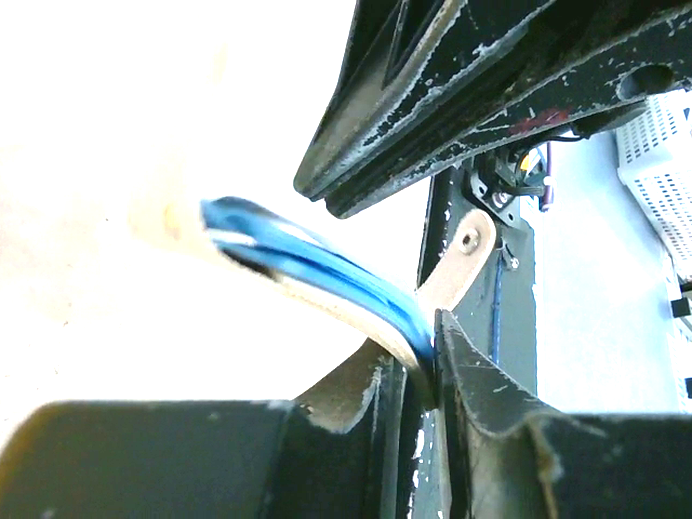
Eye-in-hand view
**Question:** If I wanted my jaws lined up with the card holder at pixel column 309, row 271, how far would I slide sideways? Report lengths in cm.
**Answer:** 2.1 cm to the left

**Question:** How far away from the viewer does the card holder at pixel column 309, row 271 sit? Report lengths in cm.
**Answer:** ~9.3 cm

